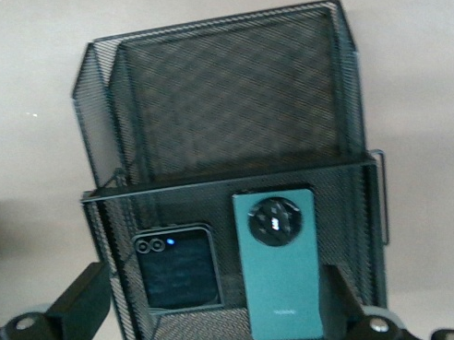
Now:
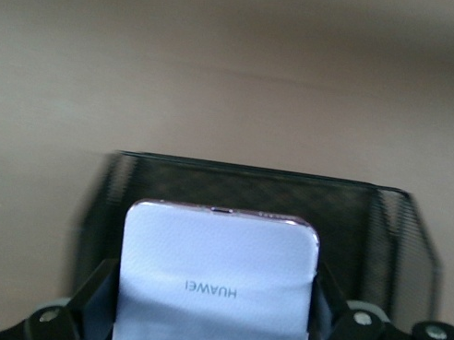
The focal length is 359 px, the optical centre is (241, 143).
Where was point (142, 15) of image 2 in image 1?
out of view
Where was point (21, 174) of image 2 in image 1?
[42, 88]
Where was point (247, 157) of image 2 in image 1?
[207, 17]
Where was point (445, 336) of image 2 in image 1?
on the gripper
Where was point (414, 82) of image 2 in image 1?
out of view
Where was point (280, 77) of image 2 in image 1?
out of view
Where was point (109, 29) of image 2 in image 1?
out of view
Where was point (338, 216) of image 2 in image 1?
[299, 45]
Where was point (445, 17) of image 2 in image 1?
out of view
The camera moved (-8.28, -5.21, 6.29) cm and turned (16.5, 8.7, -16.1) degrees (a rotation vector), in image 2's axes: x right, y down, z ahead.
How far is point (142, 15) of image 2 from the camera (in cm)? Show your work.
Match in image 1: out of view, so can't triangulate
Estimated depth ≈ 36.0 cm
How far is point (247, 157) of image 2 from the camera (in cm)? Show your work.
Match in image 1: (207, 17)
Lens distortion: small
With the camera's turn undone = (207, 17) rotated by (-16.5, -8.7, 16.1) degrees = (176, 111)
Parallax in x = 176 - 247 = -71 px
Pixels from centre = 176 - 241 = -65 px
Depth = (focal length · move right - pixels from centre · move ahead) / parallax = (359 · (-8.28) - (-65) · 6.29) / (-71) = (-2972.52 - (-408.85)) / (-71) = -2563.67 / (-71) = 36.1 cm
